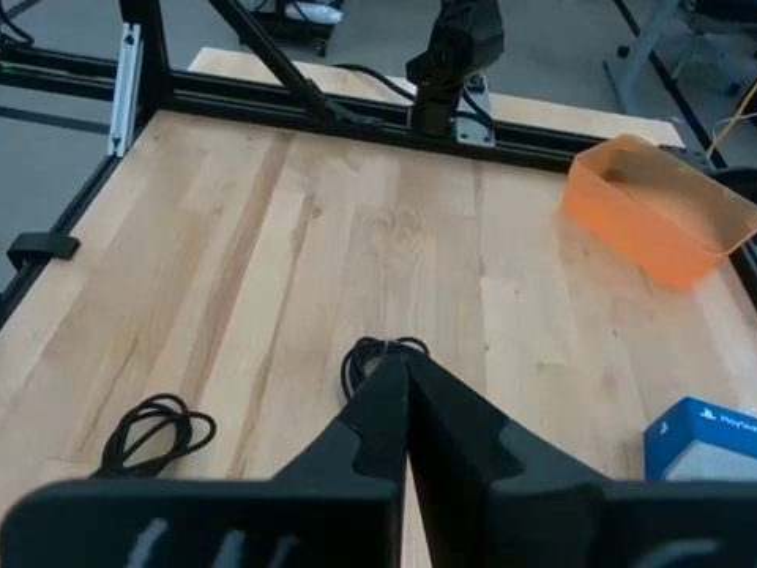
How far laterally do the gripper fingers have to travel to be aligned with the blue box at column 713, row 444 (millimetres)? right: 242
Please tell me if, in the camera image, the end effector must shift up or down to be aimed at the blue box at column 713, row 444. down
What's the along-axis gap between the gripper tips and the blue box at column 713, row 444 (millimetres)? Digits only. 197
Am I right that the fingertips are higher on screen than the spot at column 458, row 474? yes
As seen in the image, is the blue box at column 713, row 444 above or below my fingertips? below
